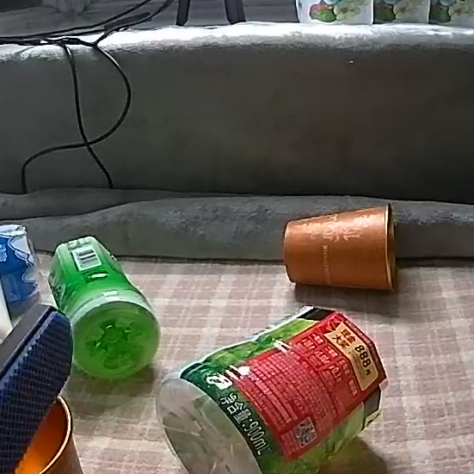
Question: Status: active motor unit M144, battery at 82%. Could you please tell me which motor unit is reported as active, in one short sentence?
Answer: The active motor unit is M144.

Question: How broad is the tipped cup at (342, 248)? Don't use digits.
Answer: Six centimetres

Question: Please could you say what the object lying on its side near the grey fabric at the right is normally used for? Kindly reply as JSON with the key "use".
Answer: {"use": "holding drinks"}

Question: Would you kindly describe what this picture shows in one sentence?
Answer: Several containers, including cups and plastic bottles, rest on a checked cloth in front of a grey fabric-covered ledge.

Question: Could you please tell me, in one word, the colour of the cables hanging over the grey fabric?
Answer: Black

